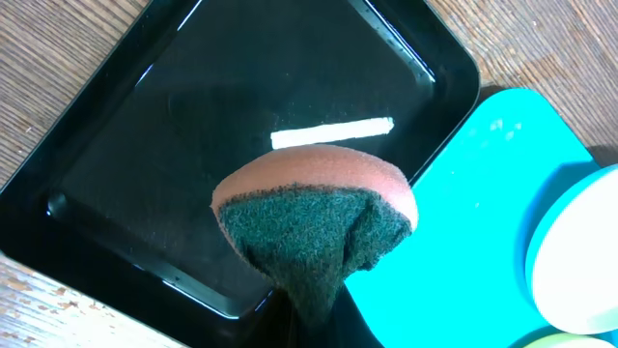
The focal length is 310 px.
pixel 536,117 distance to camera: 10 in
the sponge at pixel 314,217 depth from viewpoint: 3 in
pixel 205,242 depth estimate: 9 in
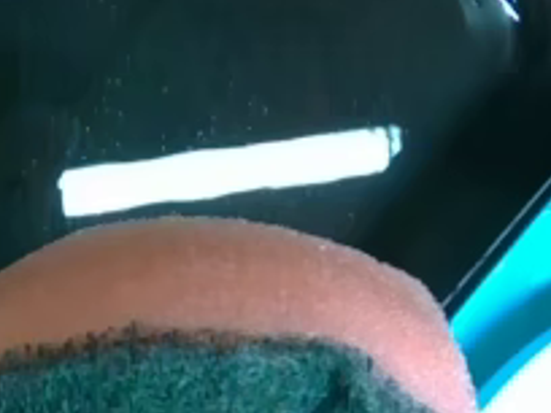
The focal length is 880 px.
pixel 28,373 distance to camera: 3 in
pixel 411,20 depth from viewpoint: 10 in
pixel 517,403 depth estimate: 11 in
